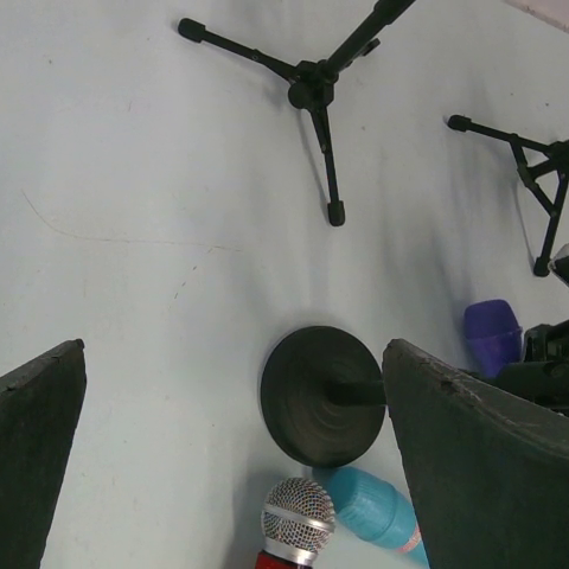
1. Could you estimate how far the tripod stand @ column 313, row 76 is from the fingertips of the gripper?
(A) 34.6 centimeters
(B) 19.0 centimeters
A
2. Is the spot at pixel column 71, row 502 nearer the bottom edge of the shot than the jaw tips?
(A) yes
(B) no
A
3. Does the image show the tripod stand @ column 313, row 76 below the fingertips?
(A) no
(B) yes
A
